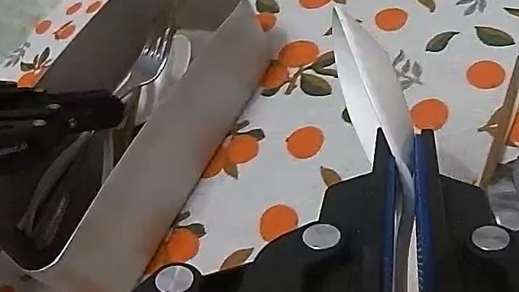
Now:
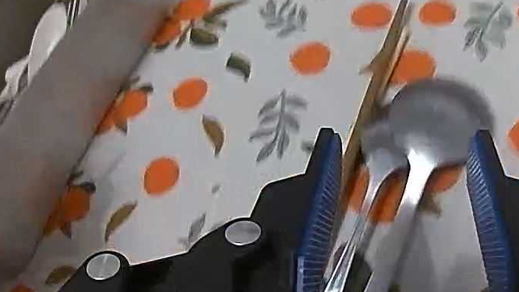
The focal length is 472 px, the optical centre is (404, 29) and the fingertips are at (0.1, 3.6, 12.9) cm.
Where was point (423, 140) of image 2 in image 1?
out of view
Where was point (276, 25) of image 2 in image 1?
[391, 78]
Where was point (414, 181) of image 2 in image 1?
out of view
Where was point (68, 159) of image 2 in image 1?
[174, 200]
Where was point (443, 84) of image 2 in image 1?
out of view
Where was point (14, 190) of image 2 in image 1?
[119, 231]
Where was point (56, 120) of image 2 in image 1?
[165, 162]
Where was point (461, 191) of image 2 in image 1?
out of view
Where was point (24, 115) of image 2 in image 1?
[135, 157]
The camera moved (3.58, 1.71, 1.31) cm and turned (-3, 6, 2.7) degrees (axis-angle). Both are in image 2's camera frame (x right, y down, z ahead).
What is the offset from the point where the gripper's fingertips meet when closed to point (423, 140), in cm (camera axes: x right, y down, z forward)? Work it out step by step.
Same point in image 1: out of view, so can't triangulate
Estimated depth ~ 18.5 cm
Right of the camera = (x - centre x) * depth / focal length = (423 - 404) * 18.5 / 472 = 0.7 cm
Down from the camera = (y - centre y) * depth / focal length = (140 - 29) * 18.5 / 472 = 4.4 cm
From the fingertips = (right, down, depth) - fingertips = (0.7, 4.4, 18.5) - (0.1, 3.6, 12.9) = (0.6, 0.8, 5.6) cm
If I closed now, would that point be between the fingertips? no
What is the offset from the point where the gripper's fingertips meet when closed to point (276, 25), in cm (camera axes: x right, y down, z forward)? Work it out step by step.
Same point in image 1: (391, 78)
Lens distortion: small
With the camera's turn undone = (391, 78) rotated by (3, -6, -2.7) degrees = (343, 55)
Shift in x = 343 - 276 = 67 px
Pixels from centre = 343 - 404 = -61 px
Depth = (focal length * move right - pixels from centre * move ahead) / shift = (472 * 3.58 - (-61) * 1.31) / 67 = (1689.76 - (-79.91)) / 67 = 1769.67 / 67 = 26.4 cm
Right of the camera = (x - centre x) * depth / focal length = (276 - 404) * 26.4 / 472 = -7.2 cm
Down from the camera = (y - centre y) * depth / focal length = (25 - 29) * 26.4 / 472 = -0.2 cm
From the fingertips = (right, down, depth) - fingertips = (-7.2, -0.2, 26.4) - (0.1, 3.6, 12.9) = (-7.3, -3.8, 13.5) cm
If I closed now, would that point be between the fingertips? no
